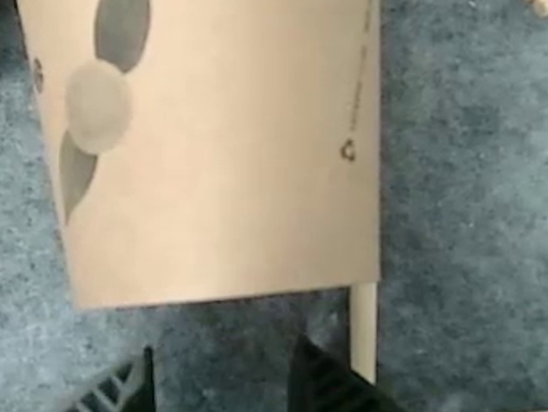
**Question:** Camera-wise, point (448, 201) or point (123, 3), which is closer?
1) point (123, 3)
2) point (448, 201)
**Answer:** 1)

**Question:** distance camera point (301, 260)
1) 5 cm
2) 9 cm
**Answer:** 2)

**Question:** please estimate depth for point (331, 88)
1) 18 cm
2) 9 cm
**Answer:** 2)

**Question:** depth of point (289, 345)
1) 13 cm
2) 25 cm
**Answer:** 1)

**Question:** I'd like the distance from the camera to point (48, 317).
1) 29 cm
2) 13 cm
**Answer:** 2)

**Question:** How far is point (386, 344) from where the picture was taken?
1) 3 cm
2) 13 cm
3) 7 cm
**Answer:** 2)

